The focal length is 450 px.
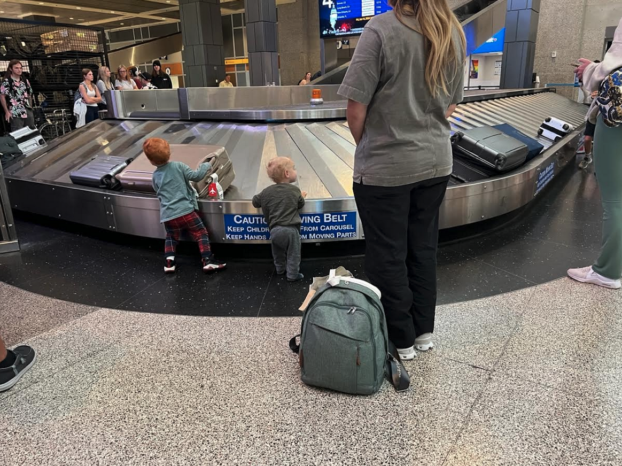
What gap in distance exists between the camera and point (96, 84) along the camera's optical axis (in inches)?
349

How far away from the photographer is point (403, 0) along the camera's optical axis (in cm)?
169

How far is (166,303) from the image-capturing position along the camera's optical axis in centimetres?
286

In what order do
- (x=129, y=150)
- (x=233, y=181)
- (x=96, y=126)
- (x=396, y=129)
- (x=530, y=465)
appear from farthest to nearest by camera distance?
1. (x=96, y=126)
2. (x=129, y=150)
3. (x=233, y=181)
4. (x=396, y=129)
5. (x=530, y=465)

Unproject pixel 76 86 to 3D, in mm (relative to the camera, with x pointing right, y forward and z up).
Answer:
(-5609, 10656, 3490)

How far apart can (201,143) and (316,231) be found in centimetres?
180

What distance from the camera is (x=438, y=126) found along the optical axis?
1.86 m

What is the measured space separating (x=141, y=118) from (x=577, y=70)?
4848 mm

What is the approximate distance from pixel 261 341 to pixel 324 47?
16.7m

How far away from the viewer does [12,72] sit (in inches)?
291

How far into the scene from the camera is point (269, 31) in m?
10.9

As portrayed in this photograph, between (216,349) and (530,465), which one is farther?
(216,349)

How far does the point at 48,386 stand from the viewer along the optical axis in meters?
2.03

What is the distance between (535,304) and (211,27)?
1263 cm

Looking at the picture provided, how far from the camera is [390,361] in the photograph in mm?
1973

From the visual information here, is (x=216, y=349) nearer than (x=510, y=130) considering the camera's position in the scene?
Yes

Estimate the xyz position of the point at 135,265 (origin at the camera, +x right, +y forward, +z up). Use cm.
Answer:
(-140, 355, -26)

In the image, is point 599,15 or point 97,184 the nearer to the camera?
point 97,184

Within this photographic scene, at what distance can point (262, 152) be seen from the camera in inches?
164

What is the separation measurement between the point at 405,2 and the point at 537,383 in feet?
5.43

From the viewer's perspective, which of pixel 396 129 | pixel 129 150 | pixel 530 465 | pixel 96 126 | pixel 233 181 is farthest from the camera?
pixel 96 126

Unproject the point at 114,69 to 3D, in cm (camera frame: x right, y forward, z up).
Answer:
(-925, 2097, 770)

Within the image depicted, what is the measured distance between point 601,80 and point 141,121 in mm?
4940
